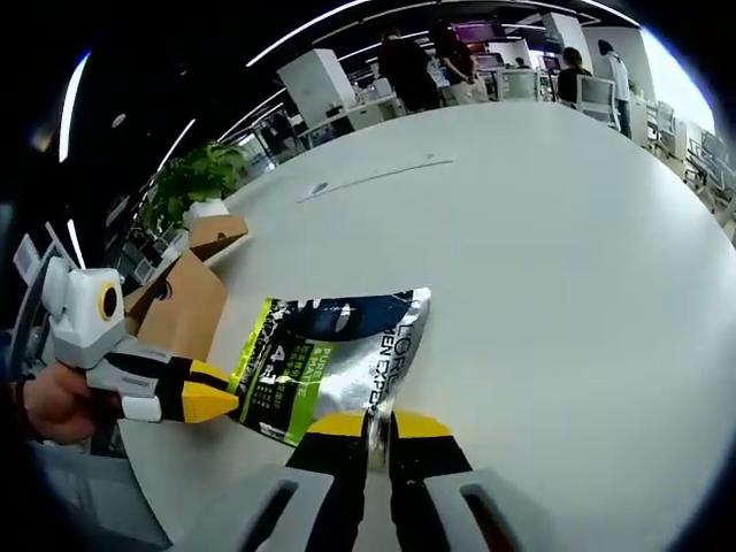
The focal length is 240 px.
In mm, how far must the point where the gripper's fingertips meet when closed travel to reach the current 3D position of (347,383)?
34

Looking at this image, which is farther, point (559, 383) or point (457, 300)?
point (457, 300)

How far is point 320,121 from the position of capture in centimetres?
412.3

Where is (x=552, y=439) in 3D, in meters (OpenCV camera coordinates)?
(0.084, 0.069, 0.079)

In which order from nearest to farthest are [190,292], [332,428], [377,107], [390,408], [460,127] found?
[332,428]
[390,408]
[190,292]
[460,127]
[377,107]

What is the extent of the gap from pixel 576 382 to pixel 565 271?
79 mm

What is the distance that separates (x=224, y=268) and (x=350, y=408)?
370mm

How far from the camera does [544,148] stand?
0.249 metres

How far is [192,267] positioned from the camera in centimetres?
24.3

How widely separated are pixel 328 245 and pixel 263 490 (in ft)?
0.808

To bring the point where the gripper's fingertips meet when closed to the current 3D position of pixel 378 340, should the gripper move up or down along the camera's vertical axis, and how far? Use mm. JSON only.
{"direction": "up", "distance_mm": 27}

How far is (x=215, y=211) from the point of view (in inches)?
23.60

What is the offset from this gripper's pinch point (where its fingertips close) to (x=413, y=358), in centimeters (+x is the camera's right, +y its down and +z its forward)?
(1.0, -1.9, 1.3)

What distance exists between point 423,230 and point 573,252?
134 millimetres

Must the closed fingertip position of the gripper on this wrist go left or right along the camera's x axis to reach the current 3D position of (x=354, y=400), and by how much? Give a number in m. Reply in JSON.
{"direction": "left", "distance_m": 0.025}

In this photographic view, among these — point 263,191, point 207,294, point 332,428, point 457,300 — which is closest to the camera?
point 332,428

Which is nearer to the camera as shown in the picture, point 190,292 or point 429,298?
point 429,298

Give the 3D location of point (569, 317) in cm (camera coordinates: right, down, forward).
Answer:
(11.6, 1.3, 11.3)

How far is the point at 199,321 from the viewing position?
236mm

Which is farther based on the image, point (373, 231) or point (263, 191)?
point (263, 191)

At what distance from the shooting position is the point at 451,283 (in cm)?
16.6

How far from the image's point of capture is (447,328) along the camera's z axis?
0.145 m

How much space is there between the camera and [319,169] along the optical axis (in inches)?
21.52

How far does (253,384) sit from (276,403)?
0.034 meters

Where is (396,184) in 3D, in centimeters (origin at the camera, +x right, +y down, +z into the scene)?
(2.5, -15.3, 30.7)

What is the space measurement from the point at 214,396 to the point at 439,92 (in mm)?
2887

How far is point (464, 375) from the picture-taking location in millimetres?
122
